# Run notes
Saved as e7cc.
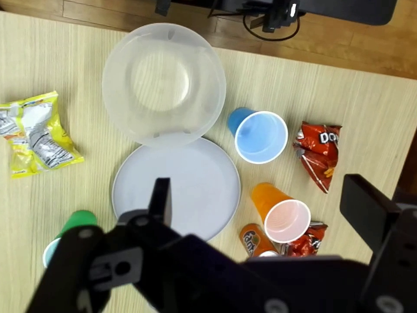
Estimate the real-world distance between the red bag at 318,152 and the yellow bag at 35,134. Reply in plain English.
Looks like 519 millimeters.

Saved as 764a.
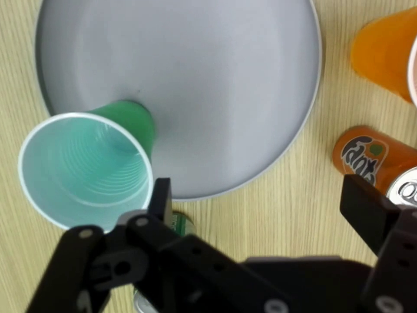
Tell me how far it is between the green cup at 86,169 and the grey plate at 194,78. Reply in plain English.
My estimate is 134 millimeters.

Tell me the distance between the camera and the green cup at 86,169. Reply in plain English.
I'd say 268 millimeters.

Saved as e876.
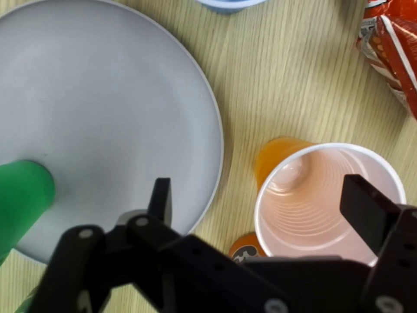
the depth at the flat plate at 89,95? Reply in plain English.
Close to 300 millimeters.

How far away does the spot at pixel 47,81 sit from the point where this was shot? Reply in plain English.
Close to 297 millimeters.

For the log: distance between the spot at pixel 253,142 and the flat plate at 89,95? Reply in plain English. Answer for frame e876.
Best guess: 164 millimeters.

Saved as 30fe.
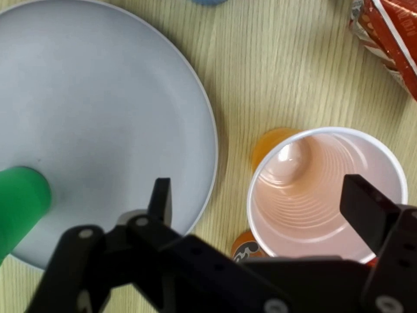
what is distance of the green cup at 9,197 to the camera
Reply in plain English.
The camera is 250 millimeters from the green cup at 9,197.

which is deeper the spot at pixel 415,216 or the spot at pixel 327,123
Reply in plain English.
The spot at pixel 327,123 is farther.

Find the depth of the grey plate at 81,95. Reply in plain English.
295 millimeters or so.

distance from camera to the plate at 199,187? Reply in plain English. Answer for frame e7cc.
I'd estimate 672 millimeters.

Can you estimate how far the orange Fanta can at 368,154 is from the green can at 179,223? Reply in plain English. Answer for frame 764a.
About 193 millimeters, straight-line.

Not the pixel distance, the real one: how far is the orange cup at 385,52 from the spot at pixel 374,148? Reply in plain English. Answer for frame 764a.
About 83 millimeters, straight-line.

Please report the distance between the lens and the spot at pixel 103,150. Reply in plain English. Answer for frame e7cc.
Estimated at 605 millimeters.

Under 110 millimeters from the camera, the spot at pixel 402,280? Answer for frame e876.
Yes.

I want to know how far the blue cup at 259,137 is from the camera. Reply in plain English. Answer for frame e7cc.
About 608 millimeters.

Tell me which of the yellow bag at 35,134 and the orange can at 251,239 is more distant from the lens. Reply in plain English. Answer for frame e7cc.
That would be the orange can.

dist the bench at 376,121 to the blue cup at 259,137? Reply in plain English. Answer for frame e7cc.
It's about 298 millimeters.

